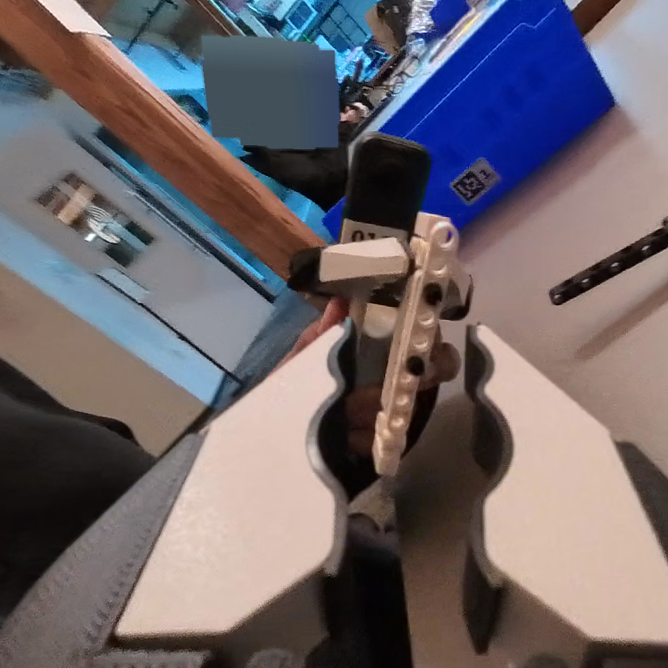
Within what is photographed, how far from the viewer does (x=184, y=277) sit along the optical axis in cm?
498.7

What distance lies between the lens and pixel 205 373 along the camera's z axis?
4.550 m

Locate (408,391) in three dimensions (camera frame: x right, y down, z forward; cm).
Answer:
(2.5, 1.9, 17.4)

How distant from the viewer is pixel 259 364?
437.6 cm

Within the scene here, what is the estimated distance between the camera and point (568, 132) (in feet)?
1.531

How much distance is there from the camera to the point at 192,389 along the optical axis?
4318mm

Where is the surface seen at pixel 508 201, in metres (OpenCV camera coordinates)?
(0.163, -0.121, 0.492)

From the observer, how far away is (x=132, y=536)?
0.255 feet

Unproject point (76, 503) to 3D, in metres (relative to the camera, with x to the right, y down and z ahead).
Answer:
(-0.121, 0.083, 0.276)

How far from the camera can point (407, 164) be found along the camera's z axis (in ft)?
1.034

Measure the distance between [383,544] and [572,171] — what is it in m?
0.325

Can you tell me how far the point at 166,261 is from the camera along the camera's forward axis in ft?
16.242

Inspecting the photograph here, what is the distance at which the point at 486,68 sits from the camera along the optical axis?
0.445 metres
